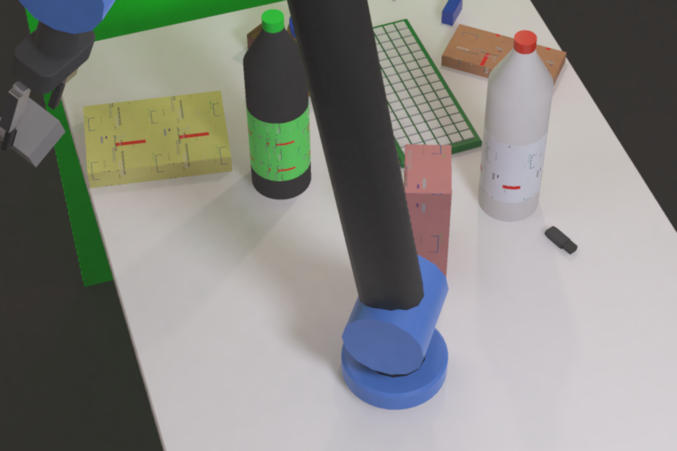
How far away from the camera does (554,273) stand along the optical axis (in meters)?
2.118

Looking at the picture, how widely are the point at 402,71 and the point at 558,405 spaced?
0.649 m

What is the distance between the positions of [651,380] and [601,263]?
20.5 centimetres

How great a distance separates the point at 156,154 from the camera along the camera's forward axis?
2.238 m

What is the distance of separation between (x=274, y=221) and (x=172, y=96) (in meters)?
0.283

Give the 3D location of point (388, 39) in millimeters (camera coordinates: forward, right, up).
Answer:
(2422, 79, 296)

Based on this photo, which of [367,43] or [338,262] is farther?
[338,262]

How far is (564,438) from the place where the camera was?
76.20 inches

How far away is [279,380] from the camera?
6.565 feet

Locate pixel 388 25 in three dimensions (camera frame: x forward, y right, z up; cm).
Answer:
(244.5, 8.1, 32.2)

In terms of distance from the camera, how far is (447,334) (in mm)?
2049

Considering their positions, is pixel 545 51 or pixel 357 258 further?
pixel 545 51

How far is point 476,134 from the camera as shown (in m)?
2.283

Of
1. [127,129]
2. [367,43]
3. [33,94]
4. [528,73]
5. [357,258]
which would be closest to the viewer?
[367,43]

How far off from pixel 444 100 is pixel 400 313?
56.3cm

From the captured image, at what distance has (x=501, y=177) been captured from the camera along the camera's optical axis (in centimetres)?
211.9

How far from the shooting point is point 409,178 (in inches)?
78.91

